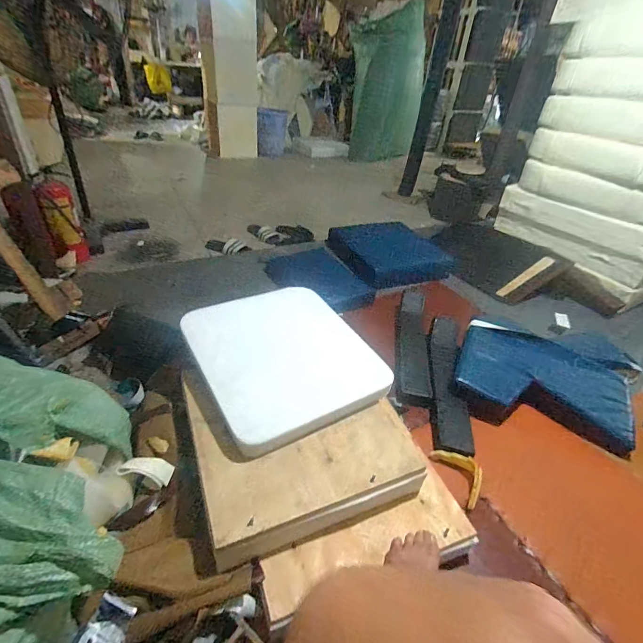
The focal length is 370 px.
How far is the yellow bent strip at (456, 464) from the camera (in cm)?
99.1
